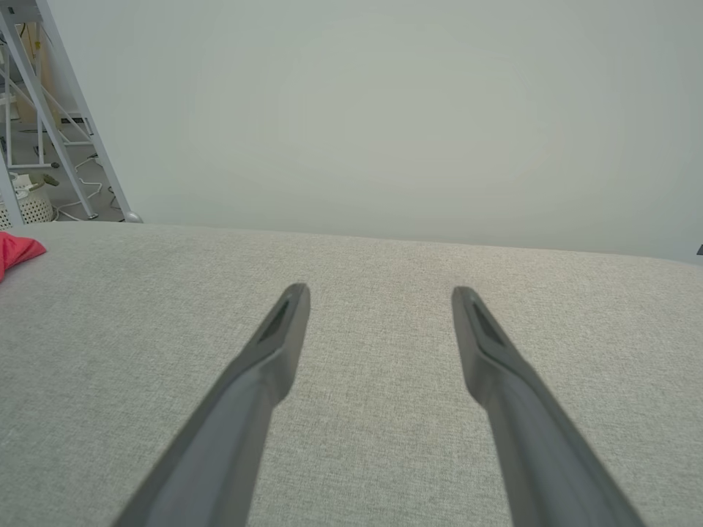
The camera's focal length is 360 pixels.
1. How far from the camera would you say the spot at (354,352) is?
Around 29.1 cm.
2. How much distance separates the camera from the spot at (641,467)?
Around 20.7 cm.
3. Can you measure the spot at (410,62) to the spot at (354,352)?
Around 43.8 cm.
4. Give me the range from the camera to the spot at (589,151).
Around 51.8 cm.
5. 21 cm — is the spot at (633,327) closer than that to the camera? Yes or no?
No.
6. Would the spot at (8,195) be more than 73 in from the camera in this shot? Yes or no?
No.
